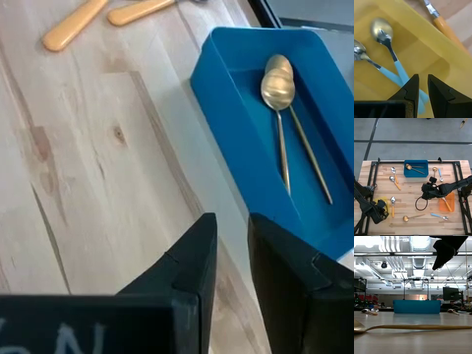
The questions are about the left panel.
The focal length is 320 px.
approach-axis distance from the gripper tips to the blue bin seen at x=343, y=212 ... 26.9 cm
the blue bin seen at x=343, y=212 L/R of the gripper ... right
